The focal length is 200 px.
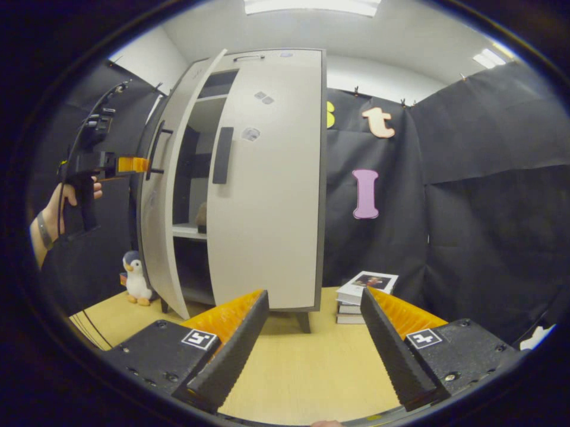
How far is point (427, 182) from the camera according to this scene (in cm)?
87.8

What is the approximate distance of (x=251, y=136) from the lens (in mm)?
398

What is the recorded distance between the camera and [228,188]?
15.55 inches

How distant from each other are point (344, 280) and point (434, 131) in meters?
1.156

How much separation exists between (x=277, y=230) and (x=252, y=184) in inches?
4.91

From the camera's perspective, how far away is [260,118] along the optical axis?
399 mm

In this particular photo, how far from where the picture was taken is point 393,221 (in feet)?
3.053

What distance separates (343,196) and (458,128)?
836mm

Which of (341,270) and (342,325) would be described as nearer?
(342,325)

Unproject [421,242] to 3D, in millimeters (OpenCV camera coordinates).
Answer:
(805, 193, 905)

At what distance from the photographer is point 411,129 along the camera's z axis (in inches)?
36.52

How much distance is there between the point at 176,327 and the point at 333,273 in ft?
3.204

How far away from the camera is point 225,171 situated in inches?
15.12

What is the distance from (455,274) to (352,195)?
0.802 meters

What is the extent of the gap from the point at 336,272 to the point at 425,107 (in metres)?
1.337

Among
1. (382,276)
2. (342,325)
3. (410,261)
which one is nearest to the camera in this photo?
(342,325)

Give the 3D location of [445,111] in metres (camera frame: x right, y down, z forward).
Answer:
(0.910, -0.716, 0.648)

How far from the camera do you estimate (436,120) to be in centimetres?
73.7

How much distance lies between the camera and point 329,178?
3.086 feet

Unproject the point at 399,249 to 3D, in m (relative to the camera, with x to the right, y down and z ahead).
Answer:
(0.648, 0.234, 0.929)

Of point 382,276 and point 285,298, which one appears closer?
point 285,298

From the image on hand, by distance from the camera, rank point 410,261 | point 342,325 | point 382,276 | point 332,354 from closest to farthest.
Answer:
point 332,354, point 342,325, point 382,276, point 410,261

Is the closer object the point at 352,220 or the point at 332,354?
the point at 332,354
